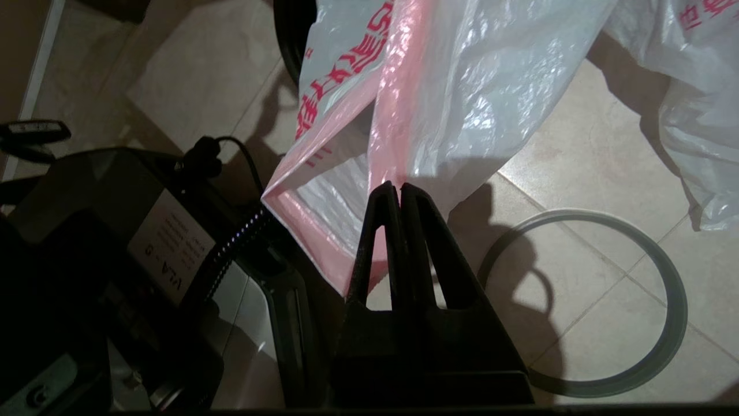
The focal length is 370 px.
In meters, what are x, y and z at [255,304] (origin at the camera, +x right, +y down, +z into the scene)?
(-0.115, 0.094, 0.372)

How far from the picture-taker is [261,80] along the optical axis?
24.97 inches

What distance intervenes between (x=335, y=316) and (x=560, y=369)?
1.106 feet

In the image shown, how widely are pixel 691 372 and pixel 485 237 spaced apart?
308mm

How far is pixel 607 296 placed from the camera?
490 mm

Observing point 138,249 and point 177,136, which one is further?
point 177,136

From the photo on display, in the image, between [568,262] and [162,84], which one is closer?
[568,262]

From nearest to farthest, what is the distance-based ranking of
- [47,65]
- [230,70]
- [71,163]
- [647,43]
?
[647,43] → [71,163] → [230,70] → [47,65]

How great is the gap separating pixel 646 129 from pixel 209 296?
56.0 centimetres

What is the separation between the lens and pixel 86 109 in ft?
2.553

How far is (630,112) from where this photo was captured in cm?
47.0

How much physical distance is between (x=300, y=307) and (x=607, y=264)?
0.402 m

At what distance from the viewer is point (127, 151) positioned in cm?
42.0

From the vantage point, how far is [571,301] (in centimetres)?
50.5

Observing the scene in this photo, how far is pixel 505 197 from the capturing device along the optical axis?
527 mm

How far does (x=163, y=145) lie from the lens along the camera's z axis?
0.718 metres

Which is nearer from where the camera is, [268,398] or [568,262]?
[268,398]

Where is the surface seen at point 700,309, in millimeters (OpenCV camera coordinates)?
(418, 124, 461)

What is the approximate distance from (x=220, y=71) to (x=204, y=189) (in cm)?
31.8

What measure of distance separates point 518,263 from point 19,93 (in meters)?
1.069

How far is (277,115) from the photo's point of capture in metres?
0.629

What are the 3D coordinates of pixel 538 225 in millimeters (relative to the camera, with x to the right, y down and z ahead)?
(233, 20, 510)

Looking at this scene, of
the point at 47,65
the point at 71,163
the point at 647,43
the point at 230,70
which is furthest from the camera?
the point at 47,65
